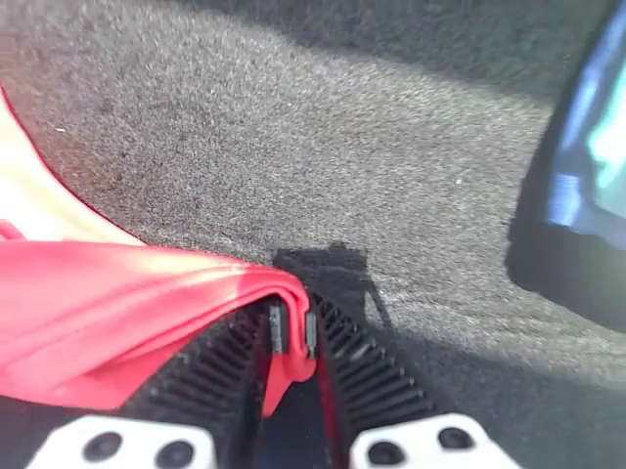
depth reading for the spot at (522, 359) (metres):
0.197
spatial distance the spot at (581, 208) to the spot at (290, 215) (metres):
0.105
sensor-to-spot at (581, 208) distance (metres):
0.150
